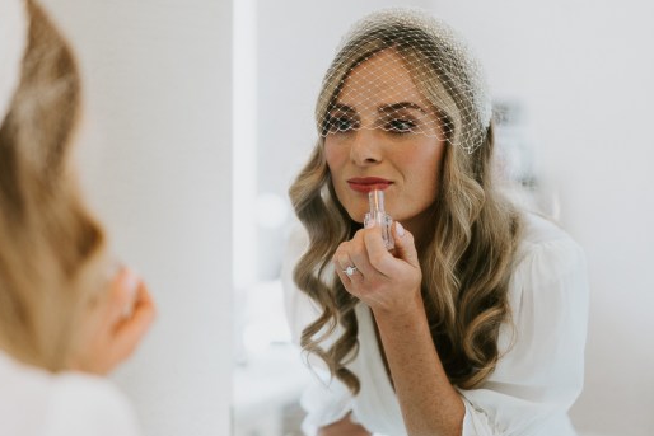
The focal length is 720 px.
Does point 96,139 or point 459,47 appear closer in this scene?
point 96,139

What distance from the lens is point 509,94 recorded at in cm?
80

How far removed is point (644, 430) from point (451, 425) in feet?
0.74

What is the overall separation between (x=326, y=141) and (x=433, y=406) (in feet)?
1.01

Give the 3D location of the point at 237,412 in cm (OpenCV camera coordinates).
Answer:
(-11, 23, 84)

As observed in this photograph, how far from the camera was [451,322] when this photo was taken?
799 mm

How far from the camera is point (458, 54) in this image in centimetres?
75

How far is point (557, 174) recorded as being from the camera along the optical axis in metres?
0.81

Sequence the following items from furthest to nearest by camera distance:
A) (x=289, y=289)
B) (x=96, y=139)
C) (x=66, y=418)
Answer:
(x=289, y=289)
(x=96, y=139)
(x=66, y=418)

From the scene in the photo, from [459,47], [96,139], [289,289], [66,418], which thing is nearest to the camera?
[66,418]

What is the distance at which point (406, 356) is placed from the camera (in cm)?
77

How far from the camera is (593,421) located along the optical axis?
804 mm

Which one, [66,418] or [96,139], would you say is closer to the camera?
[66,418]

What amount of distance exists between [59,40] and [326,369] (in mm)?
522

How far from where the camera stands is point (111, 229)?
62 cm

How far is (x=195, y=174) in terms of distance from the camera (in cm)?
73

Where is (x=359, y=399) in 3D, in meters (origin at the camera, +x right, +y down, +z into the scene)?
(0.04, 0.23, 0.88)

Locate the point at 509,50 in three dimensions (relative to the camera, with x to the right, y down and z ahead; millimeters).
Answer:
(201, -185, 795)

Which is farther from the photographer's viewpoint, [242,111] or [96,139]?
[242,111]

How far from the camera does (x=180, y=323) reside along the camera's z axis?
2.36 feet

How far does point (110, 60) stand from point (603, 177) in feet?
1.75

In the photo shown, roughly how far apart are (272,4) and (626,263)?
503 mm

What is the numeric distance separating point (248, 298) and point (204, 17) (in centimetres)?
35
